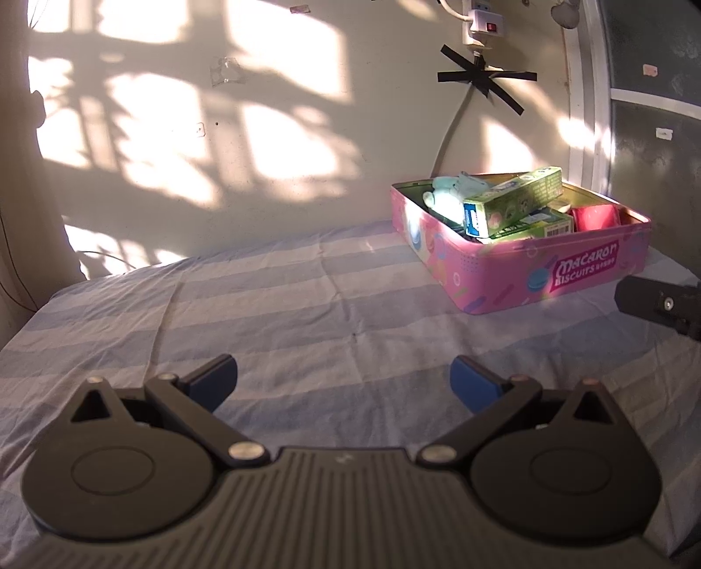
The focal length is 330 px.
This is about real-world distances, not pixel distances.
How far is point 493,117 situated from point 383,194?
0.793 feet

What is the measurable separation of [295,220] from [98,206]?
1.108 feet

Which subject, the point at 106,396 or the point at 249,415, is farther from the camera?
the point at 249,415

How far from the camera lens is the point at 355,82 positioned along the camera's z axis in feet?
1.335

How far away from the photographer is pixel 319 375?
22.5 centimetres

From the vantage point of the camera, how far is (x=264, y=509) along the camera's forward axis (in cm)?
4.4

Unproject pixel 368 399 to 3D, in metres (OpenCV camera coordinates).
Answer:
(0.016, 0.075, 0.201)

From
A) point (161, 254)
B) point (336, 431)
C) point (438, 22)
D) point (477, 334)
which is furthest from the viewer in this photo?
point (161, 254)

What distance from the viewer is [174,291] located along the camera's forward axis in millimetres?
375

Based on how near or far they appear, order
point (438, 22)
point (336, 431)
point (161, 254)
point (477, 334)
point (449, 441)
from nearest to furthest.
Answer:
1. point (449, 441)
2. point (336, 431)
3. point (477, 334)
4. point (438, 22)
5. point (161, 254)

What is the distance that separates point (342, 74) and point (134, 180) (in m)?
0.351

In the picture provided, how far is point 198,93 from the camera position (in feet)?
1.223

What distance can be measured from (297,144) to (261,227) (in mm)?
138

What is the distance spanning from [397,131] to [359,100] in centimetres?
7.6

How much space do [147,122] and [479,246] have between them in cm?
46.5

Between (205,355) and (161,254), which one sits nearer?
(205,355)

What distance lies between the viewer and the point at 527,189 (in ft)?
1.022

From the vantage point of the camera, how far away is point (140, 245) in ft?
1.522

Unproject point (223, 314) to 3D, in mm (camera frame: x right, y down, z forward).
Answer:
(-121, 32, 314)

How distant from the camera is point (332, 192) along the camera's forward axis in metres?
0.483

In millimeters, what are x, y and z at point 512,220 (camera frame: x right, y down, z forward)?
(177, -65, 305)

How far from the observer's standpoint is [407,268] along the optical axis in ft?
1.157
